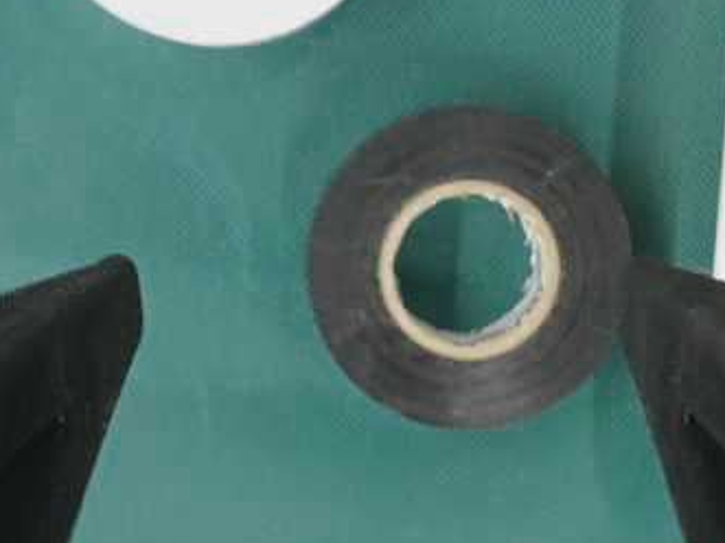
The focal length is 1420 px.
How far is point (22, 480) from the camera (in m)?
0.13
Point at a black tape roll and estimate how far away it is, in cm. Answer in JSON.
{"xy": [496, 375], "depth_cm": 28.6}
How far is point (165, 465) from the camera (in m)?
0.30
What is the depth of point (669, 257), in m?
0.30
